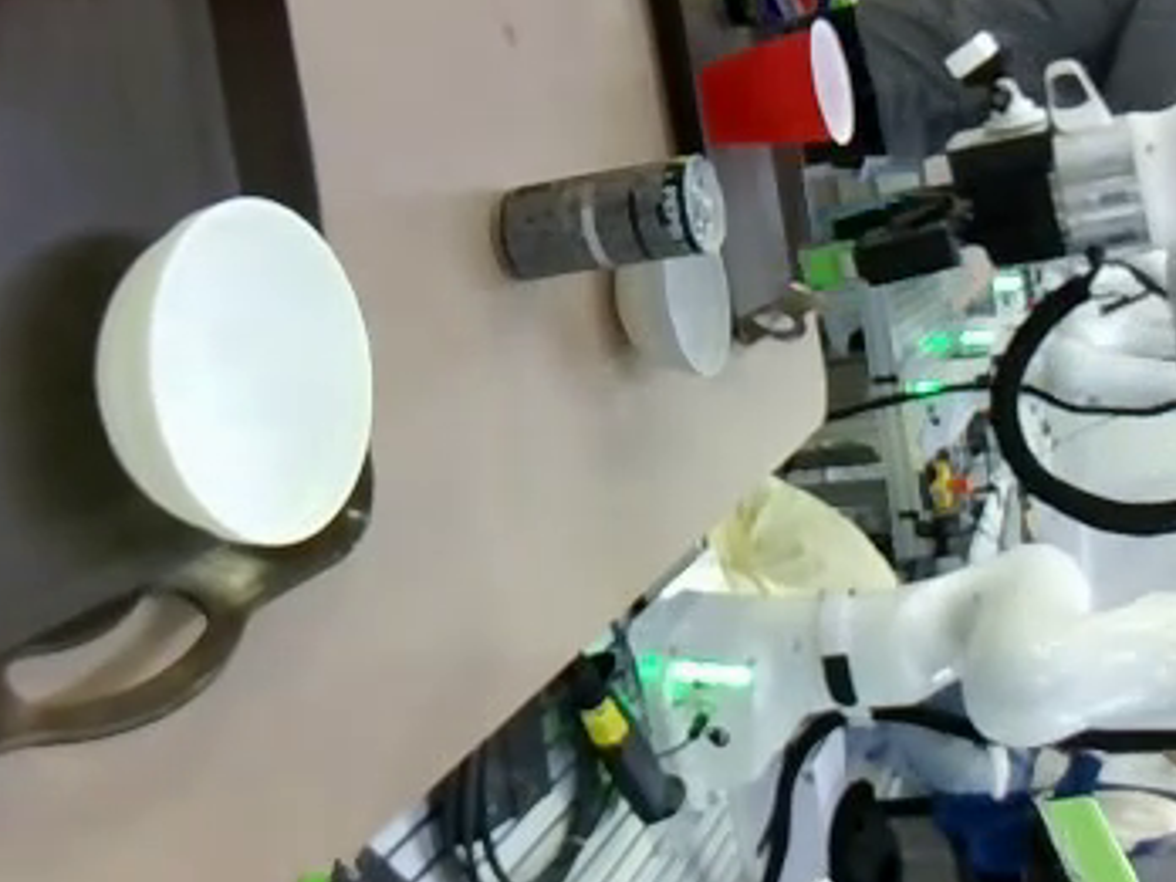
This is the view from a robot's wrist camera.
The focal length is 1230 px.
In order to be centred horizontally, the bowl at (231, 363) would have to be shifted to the right.
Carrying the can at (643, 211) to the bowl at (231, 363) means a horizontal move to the left in the frame.
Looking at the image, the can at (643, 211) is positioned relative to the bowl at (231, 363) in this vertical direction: up.
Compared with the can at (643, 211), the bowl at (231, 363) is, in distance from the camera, closer.
